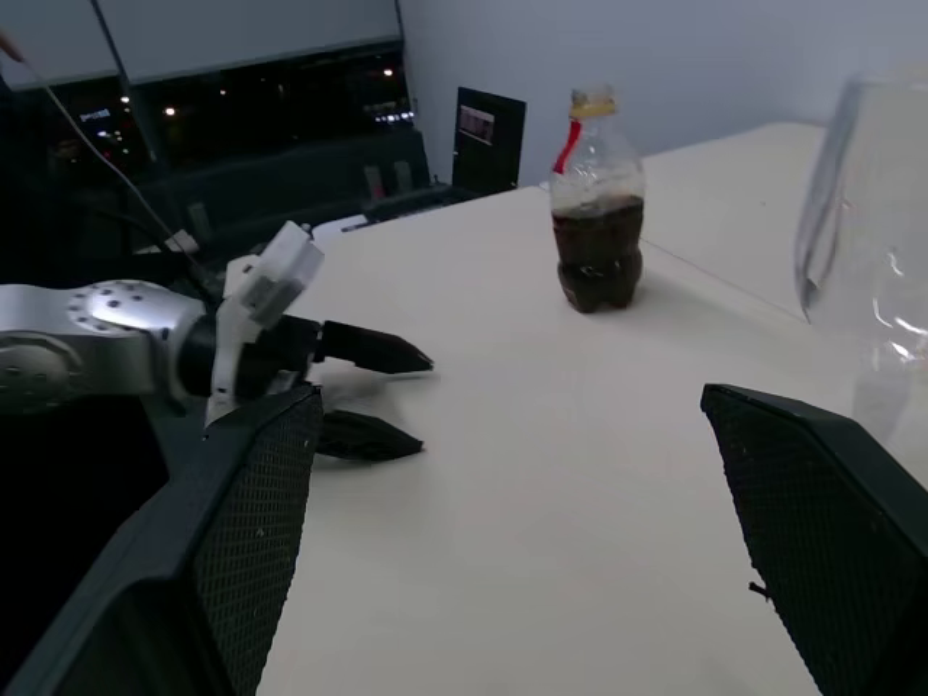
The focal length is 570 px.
the dark drink @ (596,261) aperture needed: 2.7 in
longest side of the dark drink @ (596,261): 6.1 in
